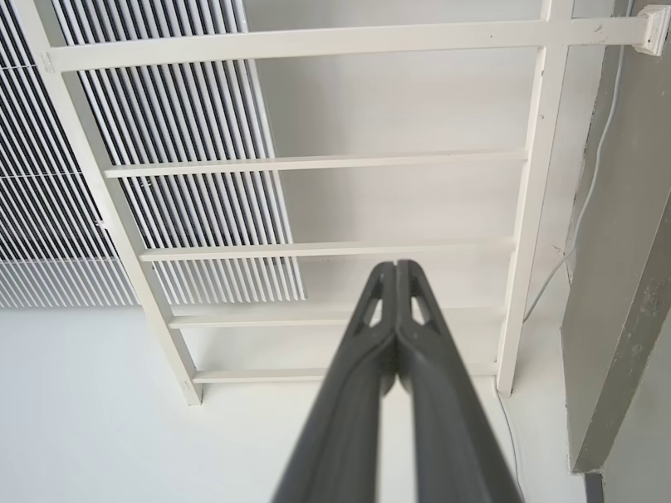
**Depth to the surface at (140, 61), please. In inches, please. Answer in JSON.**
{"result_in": 27.9}

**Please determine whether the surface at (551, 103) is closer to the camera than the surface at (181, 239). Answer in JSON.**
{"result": true}

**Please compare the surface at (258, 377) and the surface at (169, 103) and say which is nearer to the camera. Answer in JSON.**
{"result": "surface at (169, 103)"}

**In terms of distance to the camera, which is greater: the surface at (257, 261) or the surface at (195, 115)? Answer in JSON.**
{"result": "surface at (257, 261)"}

